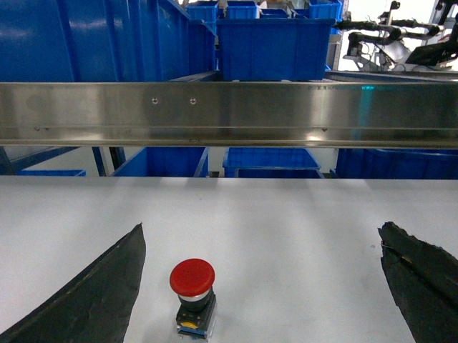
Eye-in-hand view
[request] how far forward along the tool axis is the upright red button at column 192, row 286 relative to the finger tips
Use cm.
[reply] 8 centimetres
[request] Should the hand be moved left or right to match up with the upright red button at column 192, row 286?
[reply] left
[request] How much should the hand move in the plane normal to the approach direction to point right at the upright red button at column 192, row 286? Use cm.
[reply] left 4 centimetres; down 12 centimetres
